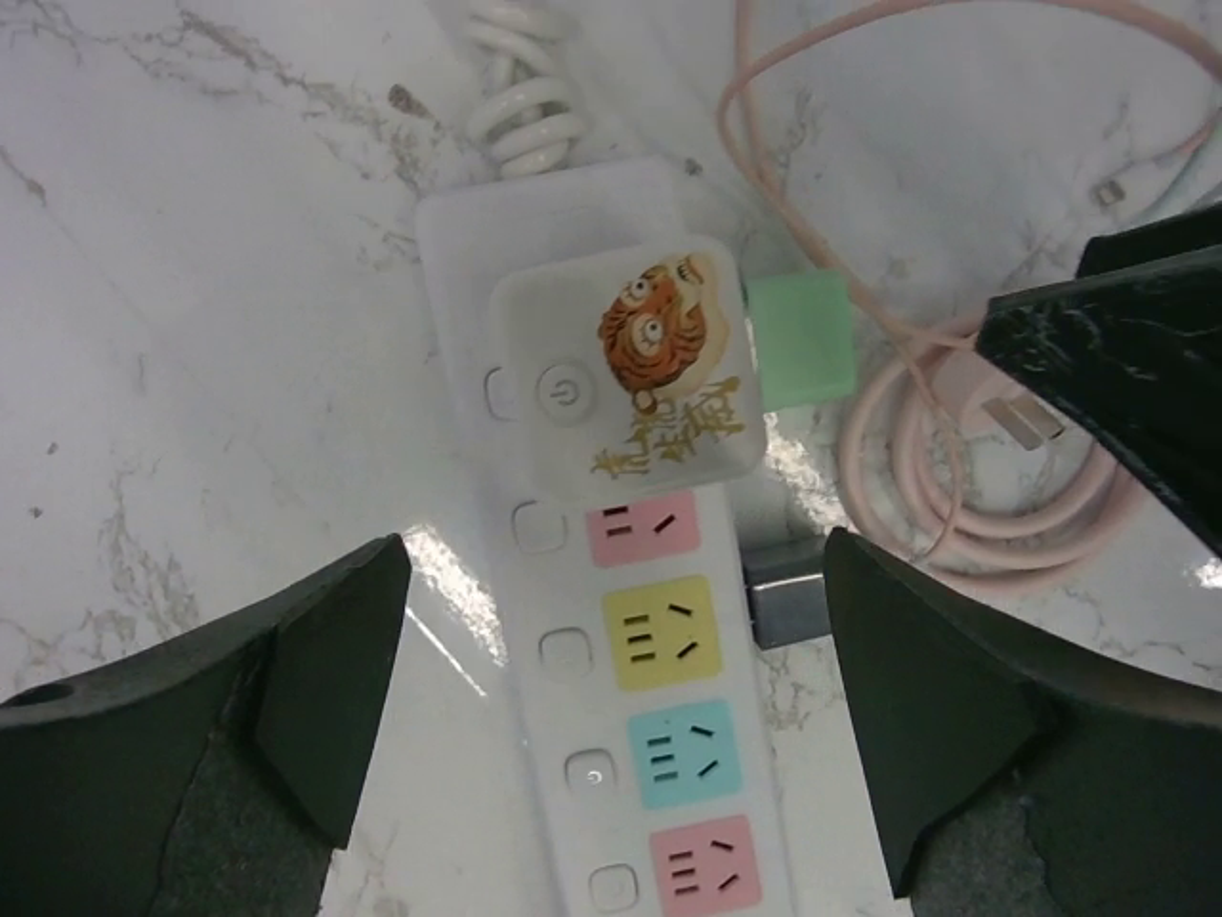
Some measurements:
1. How wide does the white cube adaptor measure, in inches?
about 2.1 inches
2. Which is farther out, the plug at [982, 400] or the white cube adaptor?
the plug
